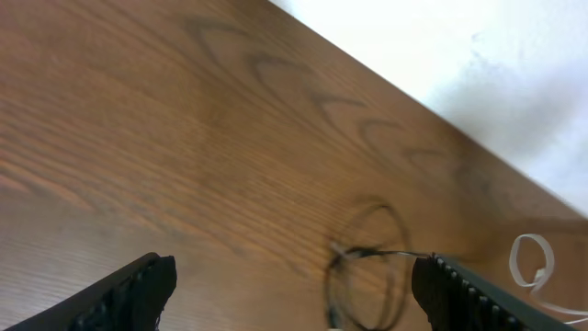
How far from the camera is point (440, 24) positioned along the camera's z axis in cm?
38.5

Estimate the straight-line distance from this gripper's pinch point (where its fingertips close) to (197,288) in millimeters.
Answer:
308

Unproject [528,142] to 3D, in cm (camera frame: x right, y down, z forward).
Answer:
(44.8, -4.6, 56.9)

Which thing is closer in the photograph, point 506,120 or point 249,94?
point 249,94

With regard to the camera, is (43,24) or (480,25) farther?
(480,25)

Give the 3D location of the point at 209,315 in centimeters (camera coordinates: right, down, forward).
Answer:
(-10.5, 18.1, 35.9)

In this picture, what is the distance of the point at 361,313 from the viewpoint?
455 mm

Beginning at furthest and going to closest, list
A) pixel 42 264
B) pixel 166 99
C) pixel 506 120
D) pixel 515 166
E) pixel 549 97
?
pixel 515 166, pixel 506 120, pixel 549 97, pixel 166 99, pixel 42 264

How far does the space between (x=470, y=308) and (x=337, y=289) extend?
39.7 cm

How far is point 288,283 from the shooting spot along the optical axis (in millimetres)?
408

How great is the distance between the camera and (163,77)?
1.188 feet

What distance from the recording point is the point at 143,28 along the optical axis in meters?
0.357

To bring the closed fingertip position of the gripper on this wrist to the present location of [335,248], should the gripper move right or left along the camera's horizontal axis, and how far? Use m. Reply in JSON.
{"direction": "right", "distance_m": 0.060}

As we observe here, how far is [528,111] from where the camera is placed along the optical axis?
0.488 meters

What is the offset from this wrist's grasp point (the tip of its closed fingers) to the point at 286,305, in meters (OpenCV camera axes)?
(-0.013, 0.156, 0.308)

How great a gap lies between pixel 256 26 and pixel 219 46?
6.7 centimetres

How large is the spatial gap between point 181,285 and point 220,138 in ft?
0.602

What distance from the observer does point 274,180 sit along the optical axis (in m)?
0.413

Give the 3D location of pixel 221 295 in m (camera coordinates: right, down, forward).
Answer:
(-0.092, 0.160, 0.368)

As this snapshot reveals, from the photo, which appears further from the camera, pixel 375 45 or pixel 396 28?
pixel 375 45

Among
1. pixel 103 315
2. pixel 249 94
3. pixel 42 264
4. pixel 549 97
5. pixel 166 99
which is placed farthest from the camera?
pixel 549 97

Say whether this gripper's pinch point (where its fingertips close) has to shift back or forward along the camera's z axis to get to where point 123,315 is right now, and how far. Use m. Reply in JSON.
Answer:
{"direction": "back", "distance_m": 0.021}

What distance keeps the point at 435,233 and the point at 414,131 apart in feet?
0.624

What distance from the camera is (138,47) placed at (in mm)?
353

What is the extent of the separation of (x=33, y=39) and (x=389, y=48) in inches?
17.43

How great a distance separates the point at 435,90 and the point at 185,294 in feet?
1.620

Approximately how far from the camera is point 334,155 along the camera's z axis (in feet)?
1.515
